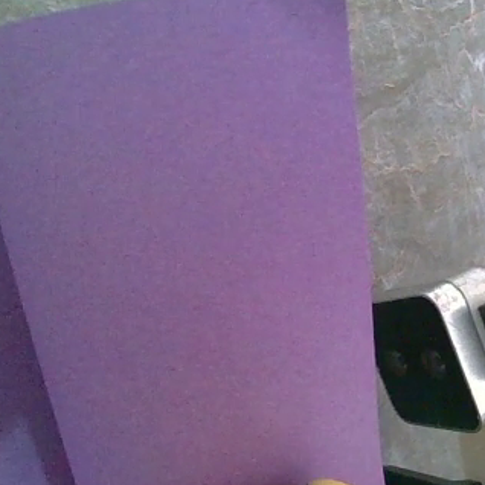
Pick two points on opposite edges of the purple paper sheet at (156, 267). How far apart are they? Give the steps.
Physical size ≈ 4.9 cm
Edges: (22, 299), (365, 220)
Apparent size = √((365 - 22)² + (299 - 220)²) = 352 px
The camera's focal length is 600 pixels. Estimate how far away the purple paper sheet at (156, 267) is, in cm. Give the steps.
Distance = focal length × physical size / apparent size = 600 × 4.9 / 352 = 8.4 cm
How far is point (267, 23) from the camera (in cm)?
7.6
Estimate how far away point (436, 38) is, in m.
0.27
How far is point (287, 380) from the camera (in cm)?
9.0
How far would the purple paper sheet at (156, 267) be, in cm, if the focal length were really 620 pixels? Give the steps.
Distance = focal length × physical size / apparent size = 620 × 4.9 / 352 = 8.6 cm
